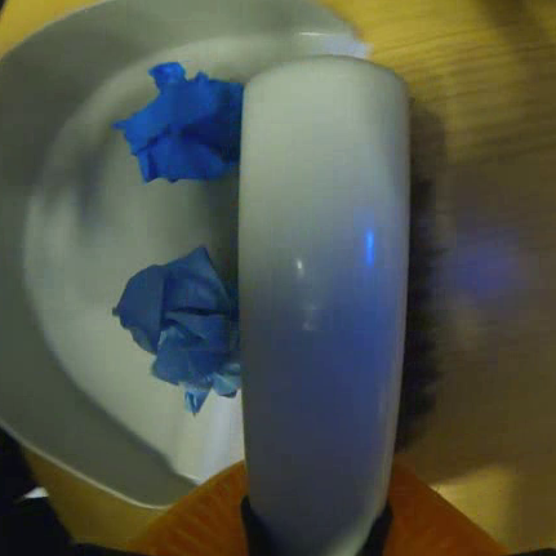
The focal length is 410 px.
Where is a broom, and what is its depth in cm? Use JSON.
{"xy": [321, 254], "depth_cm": 7.9}
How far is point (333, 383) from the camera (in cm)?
8.2
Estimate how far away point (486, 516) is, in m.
0.13
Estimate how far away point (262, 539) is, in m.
0.09
